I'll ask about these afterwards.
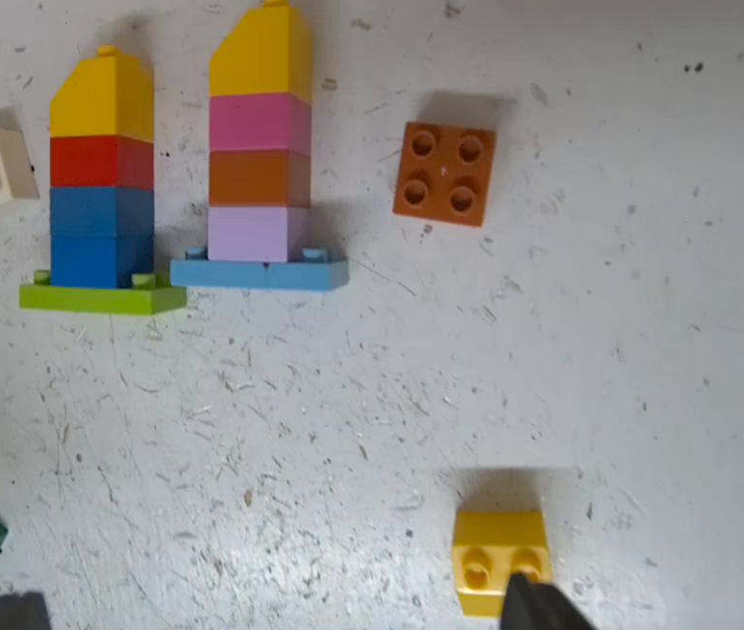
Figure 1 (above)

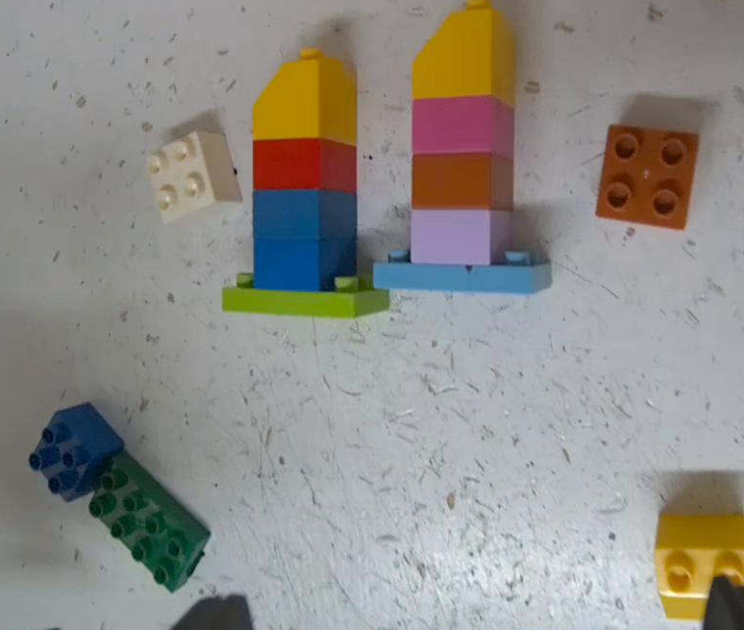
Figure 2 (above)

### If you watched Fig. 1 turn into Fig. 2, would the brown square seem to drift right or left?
right

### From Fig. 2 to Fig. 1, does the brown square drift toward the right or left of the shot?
left

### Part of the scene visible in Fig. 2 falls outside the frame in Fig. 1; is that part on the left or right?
left

